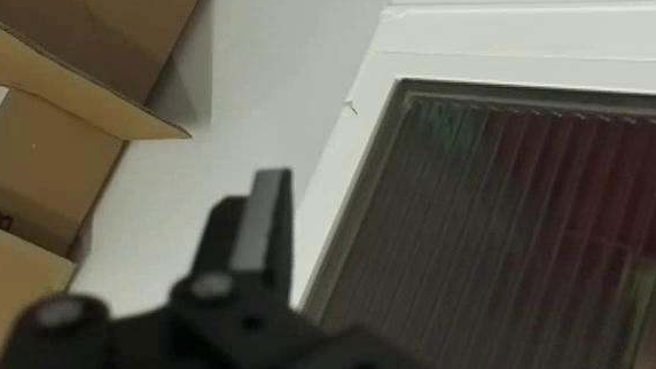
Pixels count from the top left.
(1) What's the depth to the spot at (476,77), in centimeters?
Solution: About 39.6 cm from the camera.
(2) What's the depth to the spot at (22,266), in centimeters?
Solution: About 105.0 cm from the camera.
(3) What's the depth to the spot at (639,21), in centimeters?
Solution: About 34.3 cm from the camera.
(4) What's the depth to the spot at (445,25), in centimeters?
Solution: About 42.0 cm from the camera.
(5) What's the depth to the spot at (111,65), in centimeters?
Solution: About 116.8 cm from the camera.
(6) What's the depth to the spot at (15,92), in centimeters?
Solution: About 106.2 cm from the camera.
